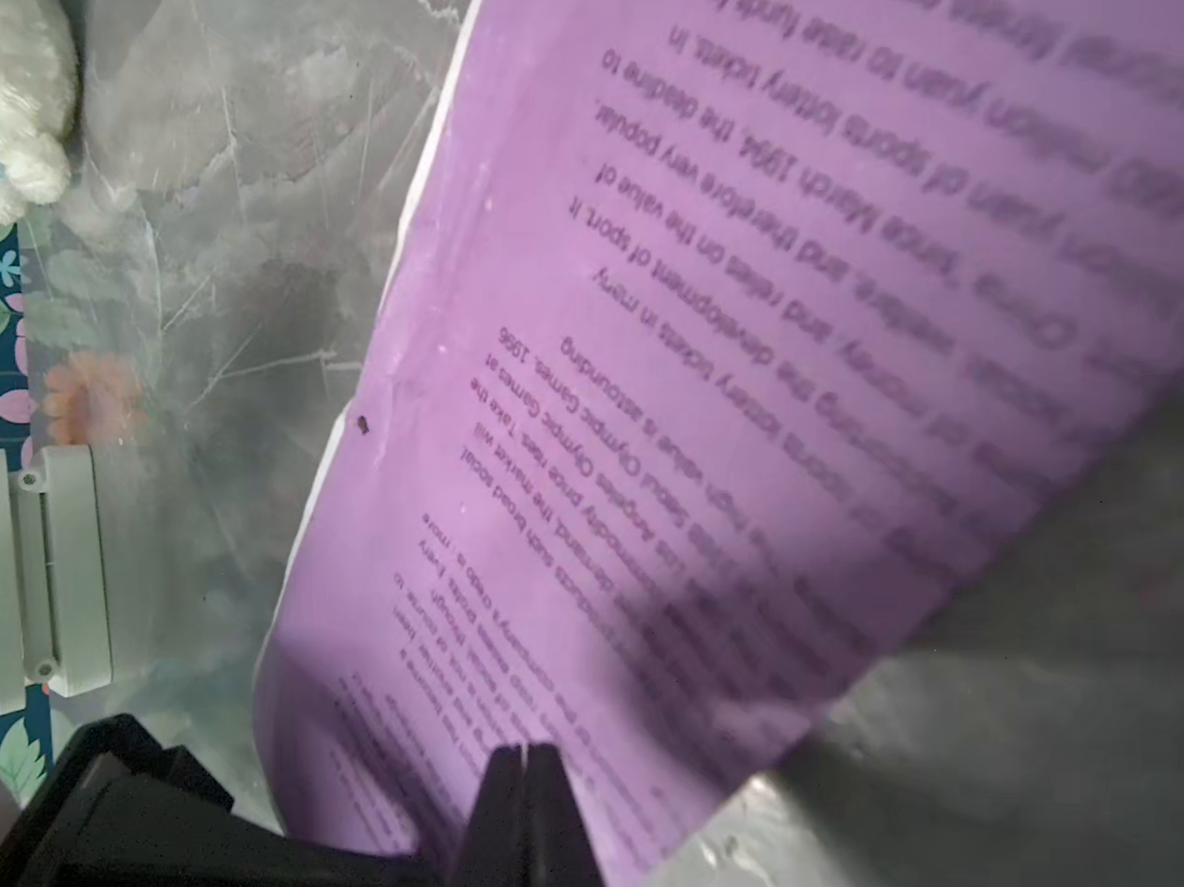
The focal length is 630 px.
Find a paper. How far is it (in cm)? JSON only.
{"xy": [888, 154], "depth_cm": 7.9}
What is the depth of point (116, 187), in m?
0.34
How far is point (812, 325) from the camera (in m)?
0.09
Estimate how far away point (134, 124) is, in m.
0.31
